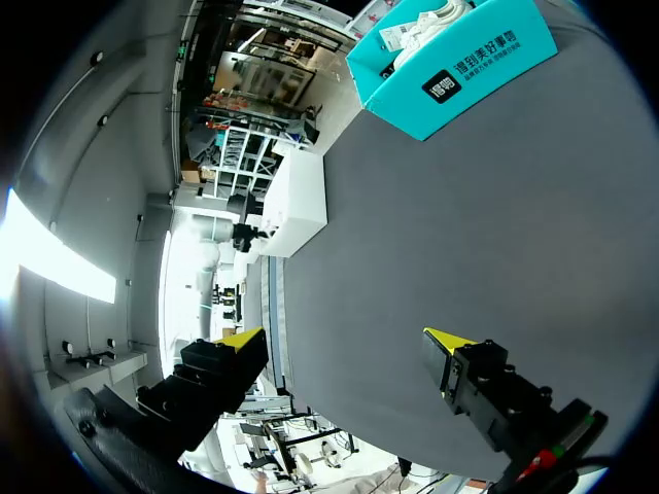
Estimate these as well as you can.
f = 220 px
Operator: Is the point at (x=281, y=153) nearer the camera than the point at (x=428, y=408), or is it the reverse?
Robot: the point at (x=428, y=408)
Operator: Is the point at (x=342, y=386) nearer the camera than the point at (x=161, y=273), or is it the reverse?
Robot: the point at (x=342, y=386)
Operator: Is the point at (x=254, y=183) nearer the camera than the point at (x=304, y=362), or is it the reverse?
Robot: the point at (x=304, y=362)
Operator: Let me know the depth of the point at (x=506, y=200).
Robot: 25 centimeters
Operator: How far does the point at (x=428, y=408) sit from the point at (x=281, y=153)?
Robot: 387 centimeters
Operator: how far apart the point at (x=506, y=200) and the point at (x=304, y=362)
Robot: 84 centimeters
